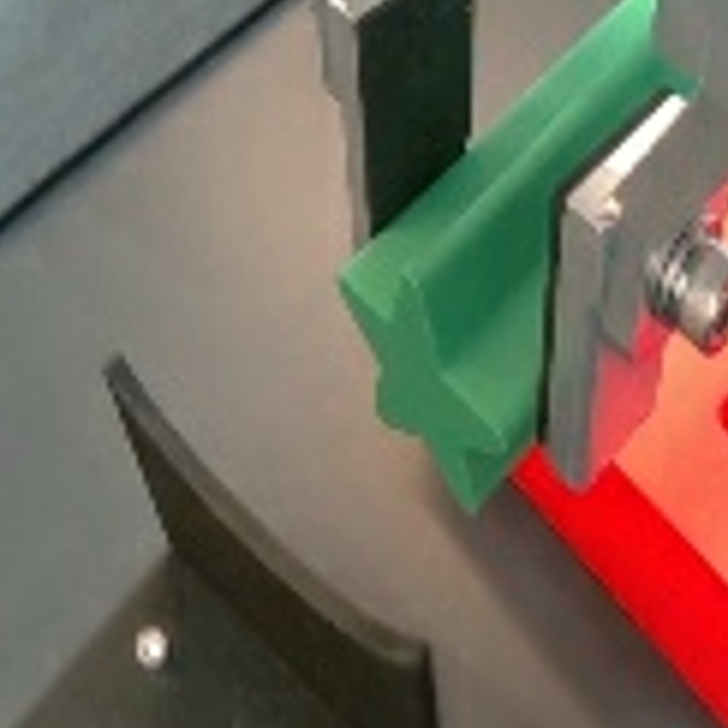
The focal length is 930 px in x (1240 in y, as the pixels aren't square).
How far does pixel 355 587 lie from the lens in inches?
12.43

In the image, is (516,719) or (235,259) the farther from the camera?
(235,259)

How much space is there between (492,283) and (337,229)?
0.270 m

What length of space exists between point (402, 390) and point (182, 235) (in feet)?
0.936

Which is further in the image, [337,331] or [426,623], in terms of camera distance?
[337,331]

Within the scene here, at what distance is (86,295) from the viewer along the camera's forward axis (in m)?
0.408

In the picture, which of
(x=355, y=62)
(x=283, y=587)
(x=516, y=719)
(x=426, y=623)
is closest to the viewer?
(x=355, y=62)

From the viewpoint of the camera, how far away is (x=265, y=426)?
0.358 metres

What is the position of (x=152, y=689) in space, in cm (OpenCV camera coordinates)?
(-6.7, 7.8, 29.7)

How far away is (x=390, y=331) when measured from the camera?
0.146 meters

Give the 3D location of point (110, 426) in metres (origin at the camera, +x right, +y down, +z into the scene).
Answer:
(-0.096, 0.019, 0.368)

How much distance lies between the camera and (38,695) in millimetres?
310

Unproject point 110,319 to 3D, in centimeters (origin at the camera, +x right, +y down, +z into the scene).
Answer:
(-10.3, -1.3, 39.9)

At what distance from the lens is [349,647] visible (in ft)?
0.792

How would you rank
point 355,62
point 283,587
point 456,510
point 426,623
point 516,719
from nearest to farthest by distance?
point 355,62 < point 283,587 < point 516,719 < point 426,623 < point 456,510

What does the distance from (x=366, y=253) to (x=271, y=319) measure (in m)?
0.245

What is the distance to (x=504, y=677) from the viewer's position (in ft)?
0.952

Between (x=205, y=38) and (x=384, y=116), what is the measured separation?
1.191 feet

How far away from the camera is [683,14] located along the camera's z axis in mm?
104

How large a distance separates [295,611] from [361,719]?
1.25 inches

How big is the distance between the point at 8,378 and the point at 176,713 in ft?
0.486

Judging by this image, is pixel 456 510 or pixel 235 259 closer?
pixel 456 510

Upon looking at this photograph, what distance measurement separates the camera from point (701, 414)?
272 millimetres
